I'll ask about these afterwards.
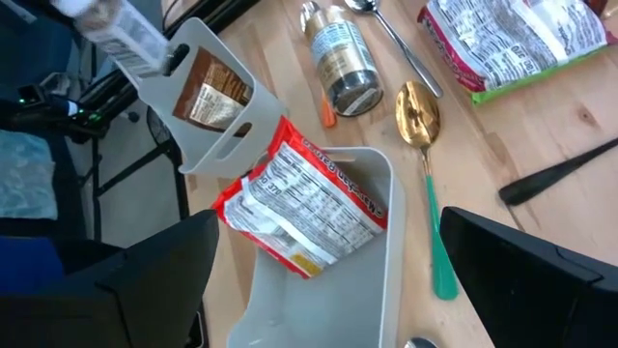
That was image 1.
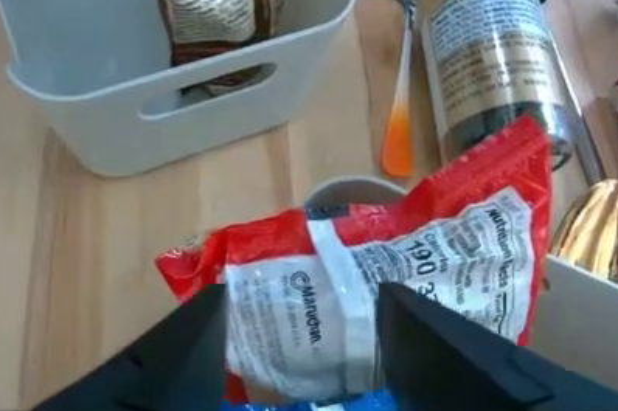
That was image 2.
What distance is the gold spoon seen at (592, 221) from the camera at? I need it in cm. ~23.6 cm.
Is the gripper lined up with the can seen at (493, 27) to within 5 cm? No.
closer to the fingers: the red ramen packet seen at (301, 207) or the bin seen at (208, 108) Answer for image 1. The red ramen packet.
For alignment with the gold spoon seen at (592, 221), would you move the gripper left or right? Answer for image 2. Right.
